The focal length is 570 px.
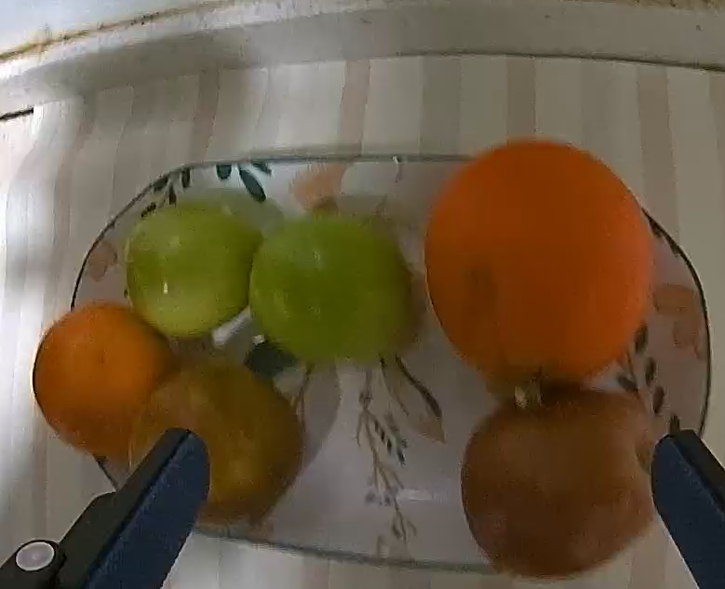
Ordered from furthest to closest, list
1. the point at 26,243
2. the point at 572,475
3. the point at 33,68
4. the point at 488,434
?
the point at 26,243 > the point at 33,68 > the point at 488,434 > the point at 572,475

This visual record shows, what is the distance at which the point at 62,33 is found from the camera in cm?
26.1

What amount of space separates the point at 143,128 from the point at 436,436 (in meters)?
0.22

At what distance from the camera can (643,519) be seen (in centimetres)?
15.3

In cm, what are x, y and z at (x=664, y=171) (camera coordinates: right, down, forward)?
(13.3, -5.4, 22.5)

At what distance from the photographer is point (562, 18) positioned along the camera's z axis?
0.706 ft

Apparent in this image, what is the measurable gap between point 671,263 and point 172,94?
0.26m

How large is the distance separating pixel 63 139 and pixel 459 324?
0.27m

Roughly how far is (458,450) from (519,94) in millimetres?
160

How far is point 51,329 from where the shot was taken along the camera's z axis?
0.693ft

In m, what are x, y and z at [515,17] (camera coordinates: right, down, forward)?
(0.063, -0.120, 0.220)

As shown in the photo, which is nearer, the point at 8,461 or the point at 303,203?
the point at 303,203

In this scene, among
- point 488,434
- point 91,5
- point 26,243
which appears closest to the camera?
point 488,434

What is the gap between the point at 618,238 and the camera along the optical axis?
15.4 cm

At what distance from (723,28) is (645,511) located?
0.669 ft

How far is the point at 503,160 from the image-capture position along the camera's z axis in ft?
0.56

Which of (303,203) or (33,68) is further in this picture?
(33,68)

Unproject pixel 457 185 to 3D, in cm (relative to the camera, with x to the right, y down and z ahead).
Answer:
(3.0, -3.5, 17.8)

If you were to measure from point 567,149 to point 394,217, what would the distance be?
0.272 ft

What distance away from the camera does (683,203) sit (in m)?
0.22

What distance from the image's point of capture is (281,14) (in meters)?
0.23

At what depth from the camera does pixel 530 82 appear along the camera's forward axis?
24.4 cm
